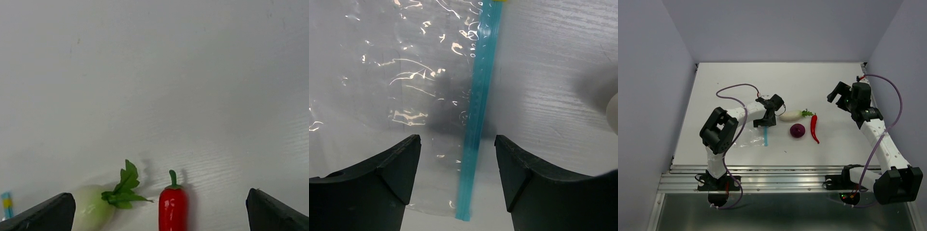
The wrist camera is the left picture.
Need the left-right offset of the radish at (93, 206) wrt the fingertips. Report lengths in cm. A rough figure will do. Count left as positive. 8
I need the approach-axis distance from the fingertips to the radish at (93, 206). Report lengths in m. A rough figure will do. 0.09
